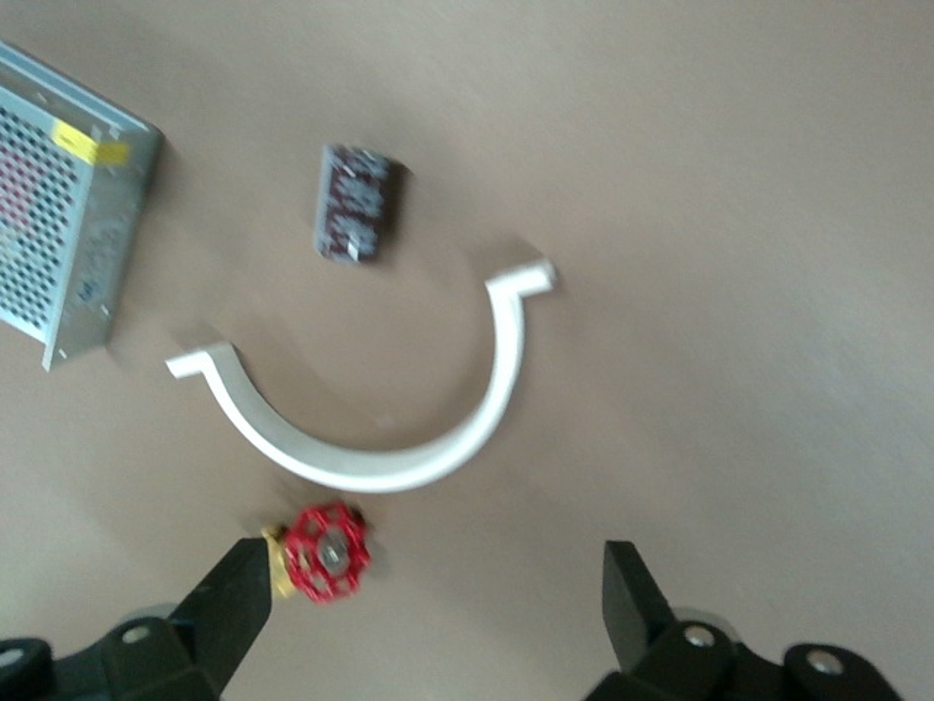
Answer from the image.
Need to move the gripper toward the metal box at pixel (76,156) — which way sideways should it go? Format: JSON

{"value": "left"}

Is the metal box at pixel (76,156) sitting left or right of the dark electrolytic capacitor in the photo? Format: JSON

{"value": "left"}

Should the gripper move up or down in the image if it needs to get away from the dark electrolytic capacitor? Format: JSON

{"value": "down"}

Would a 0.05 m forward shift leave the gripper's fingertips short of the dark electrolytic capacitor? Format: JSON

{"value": true}

